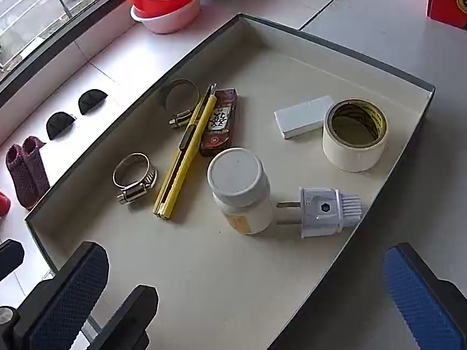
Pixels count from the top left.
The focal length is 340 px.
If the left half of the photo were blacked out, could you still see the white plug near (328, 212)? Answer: yes
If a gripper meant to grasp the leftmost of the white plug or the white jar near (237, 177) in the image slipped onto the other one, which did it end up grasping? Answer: the white plug
